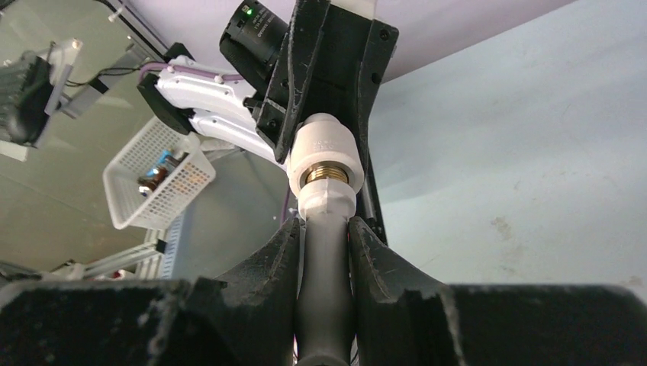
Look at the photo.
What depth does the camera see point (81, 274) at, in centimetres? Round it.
83 centimetres

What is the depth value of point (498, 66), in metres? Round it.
0.61 metres

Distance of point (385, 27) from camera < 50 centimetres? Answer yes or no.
yes

